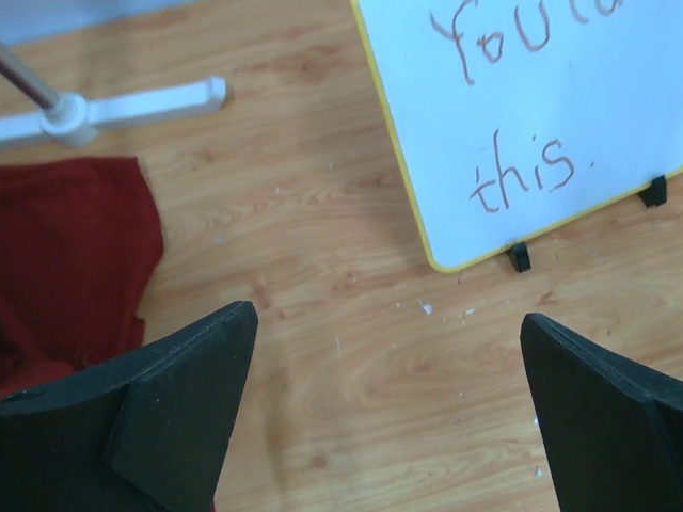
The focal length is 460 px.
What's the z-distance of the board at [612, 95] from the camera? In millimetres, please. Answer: 366 mm
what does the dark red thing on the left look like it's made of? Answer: soft fabric
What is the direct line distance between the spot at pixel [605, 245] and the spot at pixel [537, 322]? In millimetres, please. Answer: 372 mm
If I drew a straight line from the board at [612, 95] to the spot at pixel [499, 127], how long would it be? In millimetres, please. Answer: 105 mm
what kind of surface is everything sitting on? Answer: a light wood-grain surface
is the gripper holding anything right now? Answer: No, the gripper is open and nothing is between its fingers.
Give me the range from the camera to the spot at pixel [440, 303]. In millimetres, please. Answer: 444 mm
